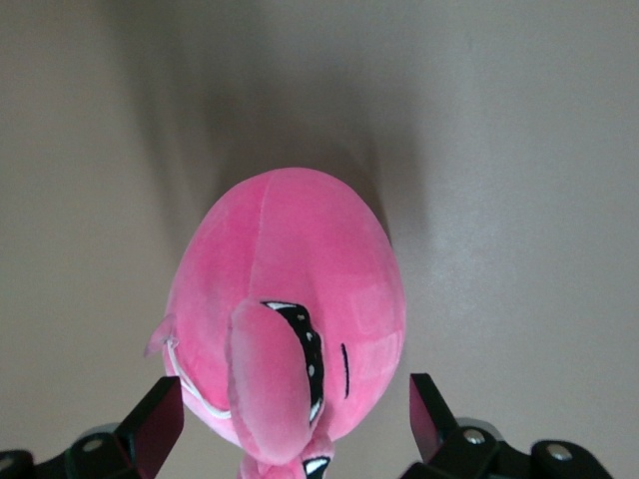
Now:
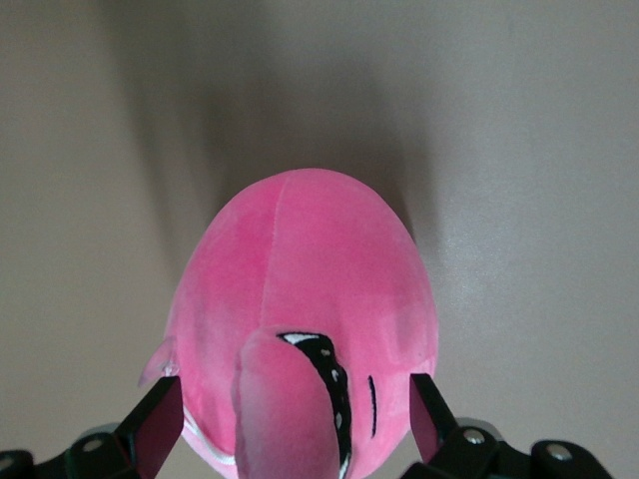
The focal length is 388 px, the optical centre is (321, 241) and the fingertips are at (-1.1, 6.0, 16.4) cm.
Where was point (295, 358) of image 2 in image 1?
[275, 319]
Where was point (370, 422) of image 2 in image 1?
[344, 384]
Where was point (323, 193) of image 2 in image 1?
[303, 188]
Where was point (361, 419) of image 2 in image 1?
[335, 380]
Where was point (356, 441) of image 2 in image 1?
[331, 398]
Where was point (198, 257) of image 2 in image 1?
[194, 246]
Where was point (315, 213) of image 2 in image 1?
[295, 206]
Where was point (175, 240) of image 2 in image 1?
[173, 233]
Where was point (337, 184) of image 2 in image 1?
[316, 181]
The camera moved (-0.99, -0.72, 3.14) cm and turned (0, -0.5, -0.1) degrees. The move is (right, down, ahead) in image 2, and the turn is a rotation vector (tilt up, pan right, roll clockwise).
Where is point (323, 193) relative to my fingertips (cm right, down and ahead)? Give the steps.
Match in image 1: (303, 188)
Lens distortion: small
With the camera's turn undone = (303, 188) rotated by (0, 0.5, 0.1) degrees = (306, 188)
Parallax in x = 306 − 323 = -17 px
Pixels from centre = 306 − 321 = -15 px
Depth = (focal length × move right − pixels from centre × move ahead) / parallax = (388 × (-0.99) − (-15) × 3.14) / (-17) = (-384.12 − (-47.1)) / (-17) = -337.02 / (-17) = 19.8 cm
Right of the camera = (x − centre x) × depth / focal length = (323 − 321) × 19.8 / 388 = 0.1 cm
Down from the camera = (y − centre y) × depth / focal length = (193 − 241) × 19.8 / 388 = -2.4 cm
Offset = (right, down, depth) − fingertips = (0.1, -2.4, 19.8) − (-1.1, 6.0, 16.4) = (1.2, -8.4, 3.4) cm
Is that point where the fingertips would close? no
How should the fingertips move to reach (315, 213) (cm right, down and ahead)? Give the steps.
Match in image 1: (295, 206)
Lens distortion: small
With the camera's turn undone = (295, 206) rotated by (0, 0.5, 0.1) degrees = (298, 206)
Parallax in x = 298 − 315 = -17 px
Pixels from centre = 298 − 321 = -23 px
Depth = (focal length × move right − pixels from centre × move ahead) / parallax = (388 × (-0.99) − (-23) × 3.14) / (-17) = (-384.12 − (-72.22)) / (-17) = -311.9 / (-17) = 18.3 cm
Right of the camera = (x − centre x) × depth / focal length = (315 − 321) × 18.3 / 388 = -0.3 cm
Down from the camera = (y − centre y) × depth / focal length = (213 − 241) × 18.3 / 388 = -1.3 cm
Offset = (right, down, depth) − fingertips = (-0.3, -1.3, 18.3) − (-1.1, 6.0, 16.4) = (0.8, -7.3, 1.9) cm
Is that point where the fingertips would close? no
